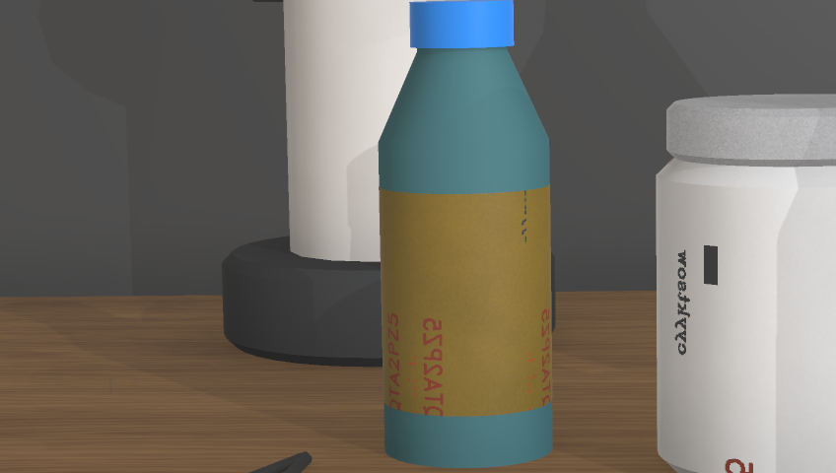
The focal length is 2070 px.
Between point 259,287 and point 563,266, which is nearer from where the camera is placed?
point 259,287

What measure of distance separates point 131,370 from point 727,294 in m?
0.28

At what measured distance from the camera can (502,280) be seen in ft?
1.91

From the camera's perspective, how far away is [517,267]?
23.01 inches

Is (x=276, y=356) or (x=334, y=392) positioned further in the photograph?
(x=276, y=356)

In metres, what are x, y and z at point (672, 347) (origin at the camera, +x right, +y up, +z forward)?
(0.069, -0.030, 0.557)

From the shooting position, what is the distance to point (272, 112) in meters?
0.91

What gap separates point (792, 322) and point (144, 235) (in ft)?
1.45

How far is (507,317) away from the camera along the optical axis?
58.5 centimetres

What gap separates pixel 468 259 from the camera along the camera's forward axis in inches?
22.83

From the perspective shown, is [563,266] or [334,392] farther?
[563,266]

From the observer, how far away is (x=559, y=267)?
0.91 m

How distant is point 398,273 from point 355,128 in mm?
174

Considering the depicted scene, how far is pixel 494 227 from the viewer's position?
580 millimetres

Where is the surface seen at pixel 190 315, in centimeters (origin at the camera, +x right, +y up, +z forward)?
(-9.5, -3.3, 86.2)

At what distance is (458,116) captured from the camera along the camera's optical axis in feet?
1.90

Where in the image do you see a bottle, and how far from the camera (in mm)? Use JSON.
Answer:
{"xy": [465, 248], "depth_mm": 579}

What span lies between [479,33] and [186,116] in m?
0.35
